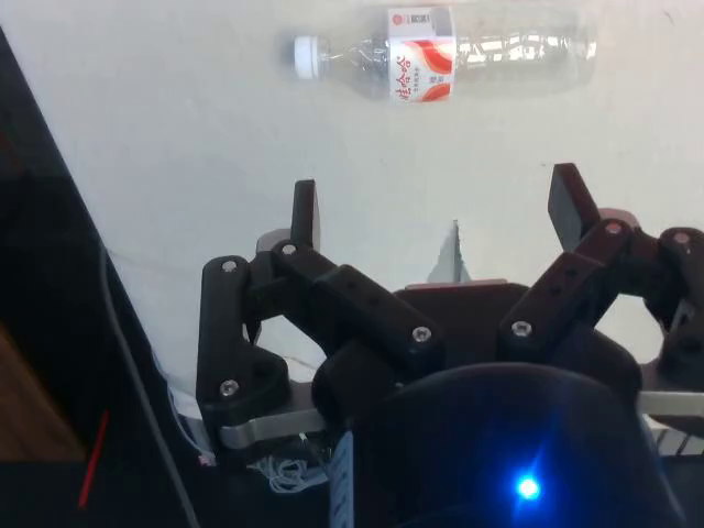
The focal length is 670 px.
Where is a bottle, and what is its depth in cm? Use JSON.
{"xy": [433, 52], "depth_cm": 49.2}
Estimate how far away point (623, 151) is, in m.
0.626
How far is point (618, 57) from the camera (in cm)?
55.8
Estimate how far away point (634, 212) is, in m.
0.680
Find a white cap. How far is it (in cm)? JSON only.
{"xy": [306, 44], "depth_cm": 51.3}
